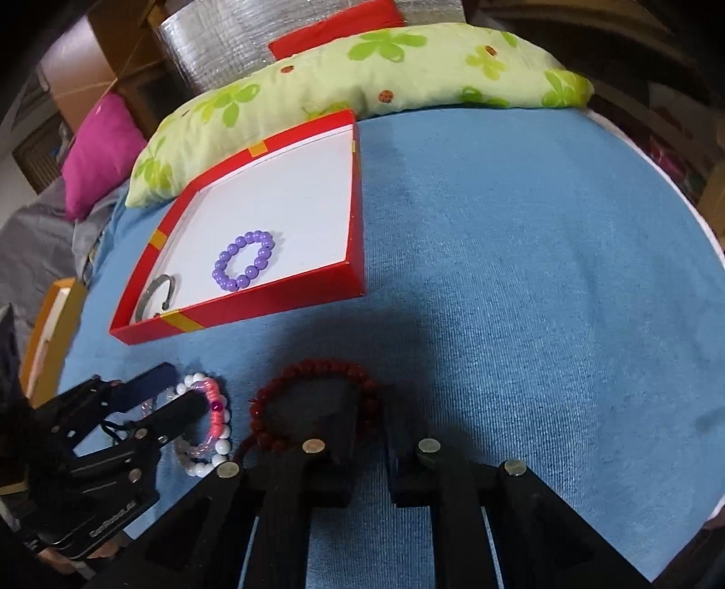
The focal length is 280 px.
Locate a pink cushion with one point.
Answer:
(97, 153)

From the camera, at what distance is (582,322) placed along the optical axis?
11.6 centimetres

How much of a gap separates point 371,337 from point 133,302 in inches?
10.81

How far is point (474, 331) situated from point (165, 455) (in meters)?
0.22

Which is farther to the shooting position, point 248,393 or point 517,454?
point 248,393

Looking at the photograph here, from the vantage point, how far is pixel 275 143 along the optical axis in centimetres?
29.8

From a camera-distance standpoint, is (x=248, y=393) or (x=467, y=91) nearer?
(x=248, y=393)

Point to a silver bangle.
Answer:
(156, 295)

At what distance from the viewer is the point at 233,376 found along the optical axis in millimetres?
157

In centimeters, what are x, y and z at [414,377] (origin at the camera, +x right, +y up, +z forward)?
(2.2, -2.7, 12.9)

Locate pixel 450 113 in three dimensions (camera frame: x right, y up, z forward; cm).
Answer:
(10.5, 26.1, 27.0)

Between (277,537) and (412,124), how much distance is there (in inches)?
14.37

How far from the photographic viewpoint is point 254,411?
13.5cm

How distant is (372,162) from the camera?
0.24 m

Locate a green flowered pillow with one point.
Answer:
[362,76]

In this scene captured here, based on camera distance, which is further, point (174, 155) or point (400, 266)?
point (174, 155)

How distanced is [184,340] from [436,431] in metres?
0.19

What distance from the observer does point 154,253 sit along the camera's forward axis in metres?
0.26

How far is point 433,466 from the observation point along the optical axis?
2.72 inches

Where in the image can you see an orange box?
[49,335]

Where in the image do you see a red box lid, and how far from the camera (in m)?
(254, 303), 0.159 m

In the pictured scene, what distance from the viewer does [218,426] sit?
13.3 cm

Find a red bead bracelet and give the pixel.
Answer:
(316,371)
